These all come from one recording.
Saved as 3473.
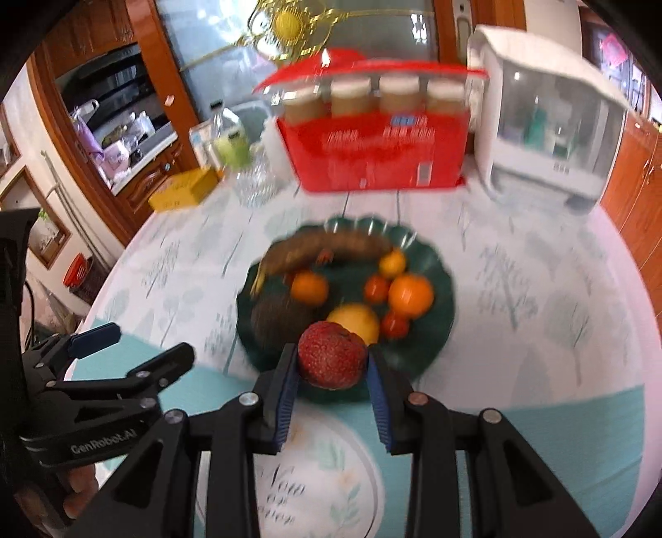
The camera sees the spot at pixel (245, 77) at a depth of 16.5 inches.
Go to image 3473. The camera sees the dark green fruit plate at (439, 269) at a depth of 10.4 inches.
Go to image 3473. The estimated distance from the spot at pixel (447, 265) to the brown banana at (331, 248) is 5.9 inches.
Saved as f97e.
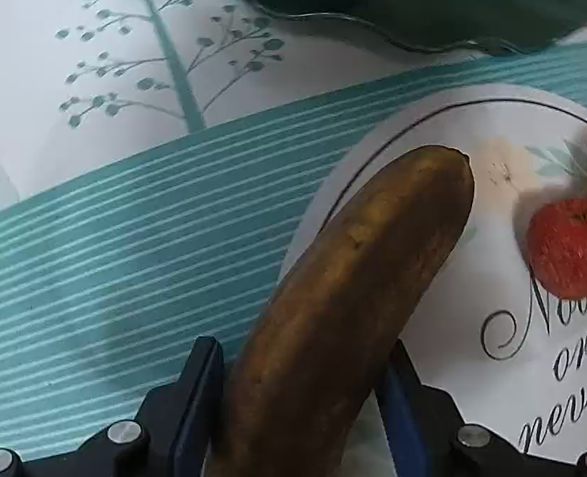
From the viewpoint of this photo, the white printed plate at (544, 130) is 5.9 inches away.
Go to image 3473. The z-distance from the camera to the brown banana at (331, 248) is 10.4 inches.
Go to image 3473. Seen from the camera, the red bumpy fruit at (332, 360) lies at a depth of 4.1 inches.
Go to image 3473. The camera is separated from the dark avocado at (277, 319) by 8.8 inches.
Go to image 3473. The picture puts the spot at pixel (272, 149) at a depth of 17.1 inches.
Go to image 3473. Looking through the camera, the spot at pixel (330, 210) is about 15.5 inches away.
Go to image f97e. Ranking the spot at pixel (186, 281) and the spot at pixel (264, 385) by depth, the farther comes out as the spot at pixel (186, 281).
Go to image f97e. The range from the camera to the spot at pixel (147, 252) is 5.2 inches.
